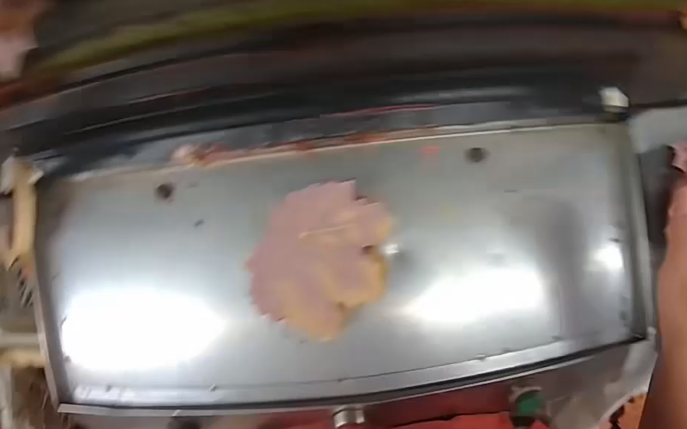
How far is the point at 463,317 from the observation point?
347 millimetres

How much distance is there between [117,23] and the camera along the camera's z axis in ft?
0.647

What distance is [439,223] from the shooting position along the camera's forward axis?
1.149ft

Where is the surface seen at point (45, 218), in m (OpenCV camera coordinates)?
(-0.272, 0.005, 0.354)

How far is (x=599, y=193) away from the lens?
14.14 inches

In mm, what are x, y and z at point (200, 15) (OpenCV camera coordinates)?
(-73, -97, 204)

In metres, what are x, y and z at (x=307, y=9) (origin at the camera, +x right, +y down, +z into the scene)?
(-0.019, -0.101, 0.212)

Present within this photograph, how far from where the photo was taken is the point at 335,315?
12.36 inches

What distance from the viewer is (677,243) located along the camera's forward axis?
8.32 inches

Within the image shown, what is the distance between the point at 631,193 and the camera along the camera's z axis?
1.080ft

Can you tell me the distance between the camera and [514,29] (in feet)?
0.788

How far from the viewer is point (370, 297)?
1.026 ft
